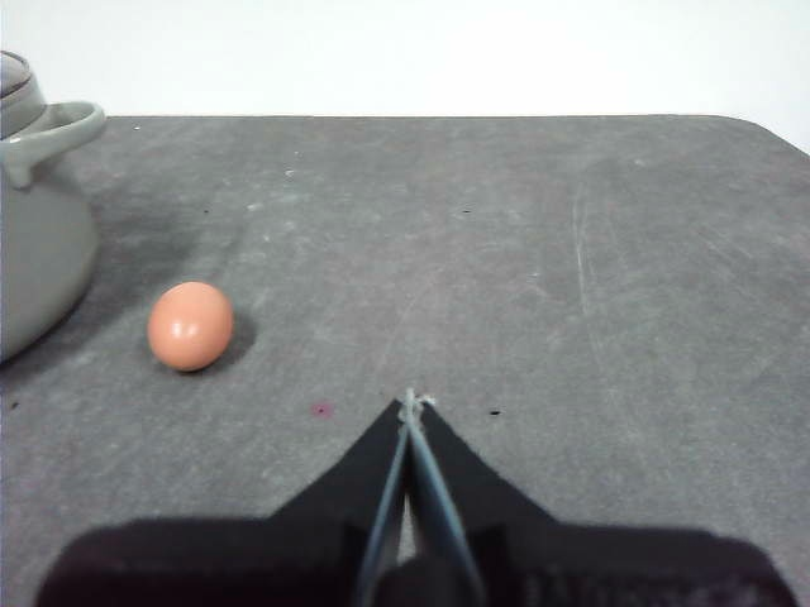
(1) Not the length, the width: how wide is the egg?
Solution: The width across the egg works out to 4.5 cm.
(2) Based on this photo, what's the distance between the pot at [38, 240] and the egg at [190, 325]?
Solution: In the real scene, the pot and the egg are separated by 9.3 cm, point to point.
